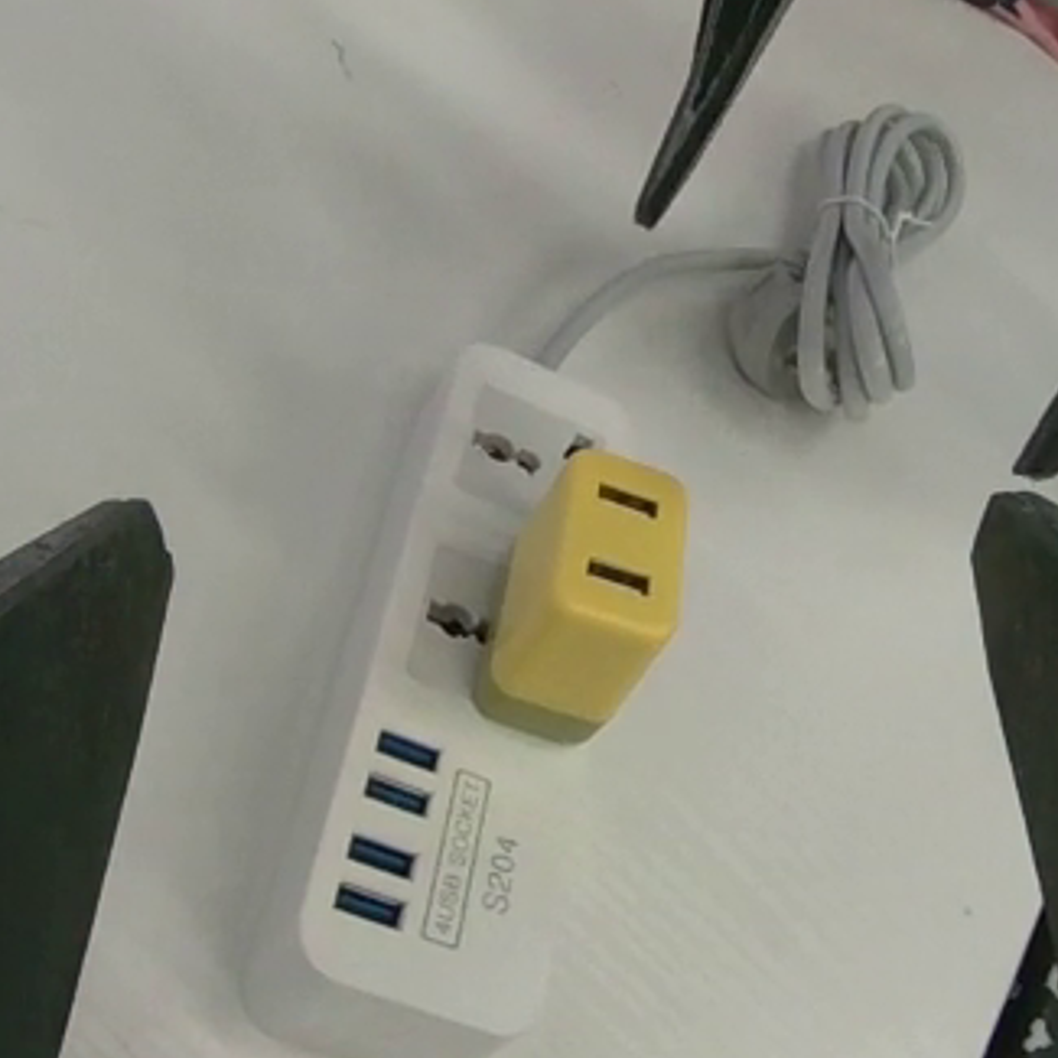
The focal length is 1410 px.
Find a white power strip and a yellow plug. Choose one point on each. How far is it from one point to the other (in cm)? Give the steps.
White power strip: pixel (398, 955), depth ≈ 24.4 cm
Yellow plug: pixel (590, 607), depth ≈ 25.3 cm
Gap in the image plane ≈ 6.8 cm
Depth gap = 25.3 − 24.4 = 0.9 cm
Straight-line distance = √(gap in the image plane² + depth gap²) = √(6.8² + 0.9²) = 6.9 cm
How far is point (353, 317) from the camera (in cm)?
37.5
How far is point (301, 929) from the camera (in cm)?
23.9
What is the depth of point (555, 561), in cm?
25.9
